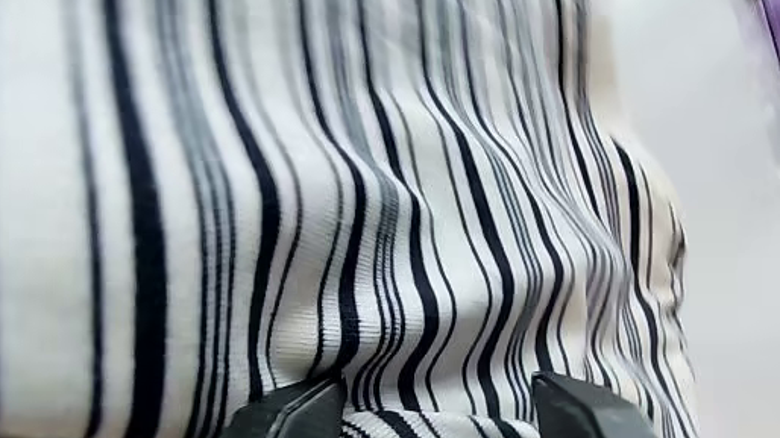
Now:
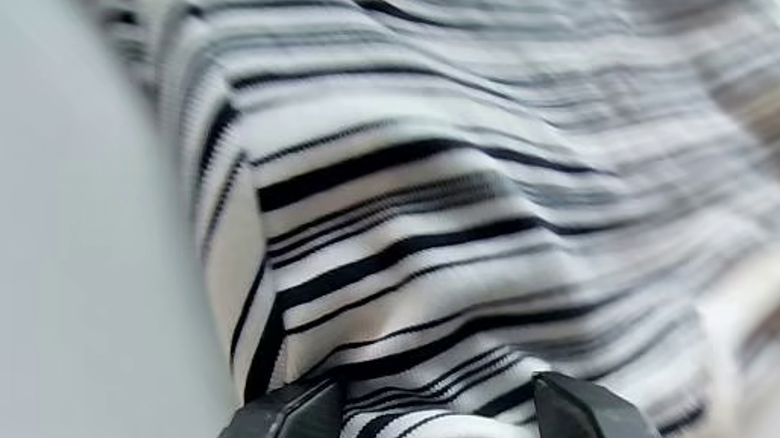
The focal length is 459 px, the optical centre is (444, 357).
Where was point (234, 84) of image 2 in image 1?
moved
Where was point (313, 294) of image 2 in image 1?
moved
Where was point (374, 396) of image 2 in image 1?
moved
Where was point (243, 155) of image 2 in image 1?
moved
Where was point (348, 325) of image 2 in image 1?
moved
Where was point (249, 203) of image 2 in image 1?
moved
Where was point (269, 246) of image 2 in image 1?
moved
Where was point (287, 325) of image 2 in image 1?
moved
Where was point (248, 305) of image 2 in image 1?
moved
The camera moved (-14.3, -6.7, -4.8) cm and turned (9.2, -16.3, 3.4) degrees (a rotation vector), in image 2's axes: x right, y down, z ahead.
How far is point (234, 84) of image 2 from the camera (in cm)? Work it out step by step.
In image 1: it moved, so can't triangulate
Depth ~ 8.5 cm
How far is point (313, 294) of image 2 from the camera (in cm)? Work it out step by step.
In image 1: it moved, so can't triangulate
Depth ~ 8.8 cm
